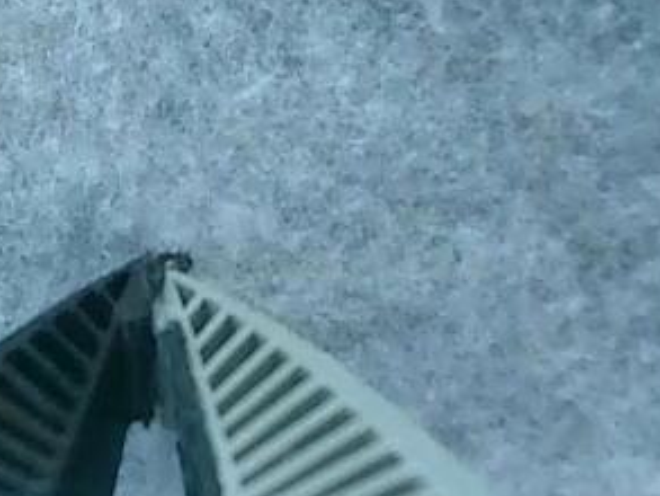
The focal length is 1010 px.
the depth at the spot at (39, 136)?
A. 0.06 m B. 0.03 m C. 0.01 m D. 0.14 m

D

Work out how far the spot at (181, 104) is from the camera's viewpoint.
A. 0.47 m B. 0.88 m C. 0.25 m D. 0.14 m

D

Give the depth of the spot at (573, 34) relative to the camera.
A. 0.02 m B. 0.13 m C. 0.04 m D. 0.07 m

B

How far away does the spot at (307, 289) sit from the point where this was shot?
A. 0.08 m B. 0.22 m C. 0.13 m

C

From where this photo was taken, how far away is the spot at (302, 192)?
A. 0.13 m B. 0.06 m C. 0.19 m D. 0.09 m

A

